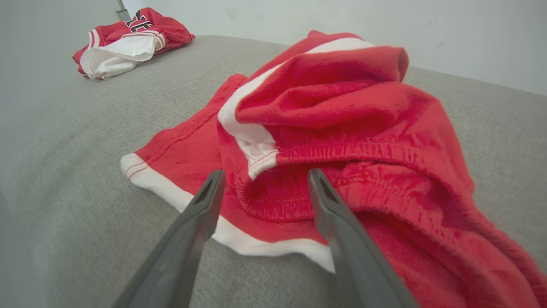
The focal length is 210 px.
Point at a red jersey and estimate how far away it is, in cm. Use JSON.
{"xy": [127, 38], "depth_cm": 35.0}
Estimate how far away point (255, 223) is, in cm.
13.8
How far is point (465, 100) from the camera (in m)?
0.193
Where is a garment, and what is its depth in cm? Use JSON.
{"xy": [342, 115], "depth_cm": 12.3}
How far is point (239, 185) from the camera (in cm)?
13.4
